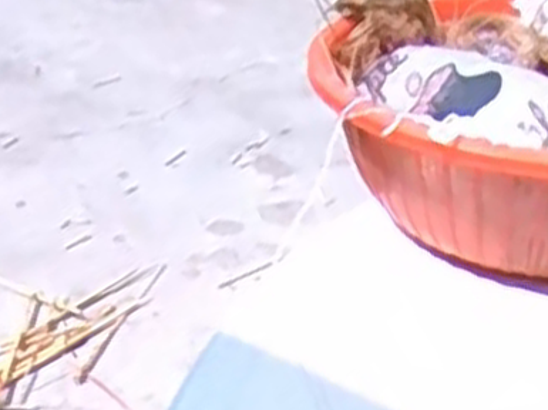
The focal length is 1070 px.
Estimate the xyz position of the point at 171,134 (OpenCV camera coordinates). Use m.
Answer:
(-0.197, -0.134, 2.078)

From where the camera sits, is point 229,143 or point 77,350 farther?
point 229,143

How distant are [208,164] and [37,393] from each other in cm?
63.5

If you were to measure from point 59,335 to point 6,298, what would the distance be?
8.24 inches

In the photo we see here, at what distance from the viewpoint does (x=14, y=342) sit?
5.339 feet

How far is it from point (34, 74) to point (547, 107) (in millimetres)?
1956

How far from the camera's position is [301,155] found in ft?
6.633

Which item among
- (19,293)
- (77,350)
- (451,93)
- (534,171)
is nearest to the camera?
(534,171)

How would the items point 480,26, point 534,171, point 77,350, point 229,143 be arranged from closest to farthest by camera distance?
point 534,171 < point 480,26 < point 77,350 < point 229,143

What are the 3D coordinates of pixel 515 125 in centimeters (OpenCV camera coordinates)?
(11.0, -3.6, 49.0)

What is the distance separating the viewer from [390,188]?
557 mm

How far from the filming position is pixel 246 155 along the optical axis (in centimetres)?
203.7

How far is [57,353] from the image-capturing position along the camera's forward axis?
1.615m

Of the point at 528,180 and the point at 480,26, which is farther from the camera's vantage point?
the point at 480,26

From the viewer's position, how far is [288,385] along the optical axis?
470mm

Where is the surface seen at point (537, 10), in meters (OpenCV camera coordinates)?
(0.150, -0.110, 0.617)

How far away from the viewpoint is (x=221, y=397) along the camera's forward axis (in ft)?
1.532

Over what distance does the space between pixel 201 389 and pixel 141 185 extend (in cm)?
151.6

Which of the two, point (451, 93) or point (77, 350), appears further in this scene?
point (77, 350)

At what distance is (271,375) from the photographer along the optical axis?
0.476 m

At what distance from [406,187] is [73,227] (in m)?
1.433

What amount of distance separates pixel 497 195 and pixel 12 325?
134.0 cm

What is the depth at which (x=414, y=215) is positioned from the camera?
54.7 centimetres
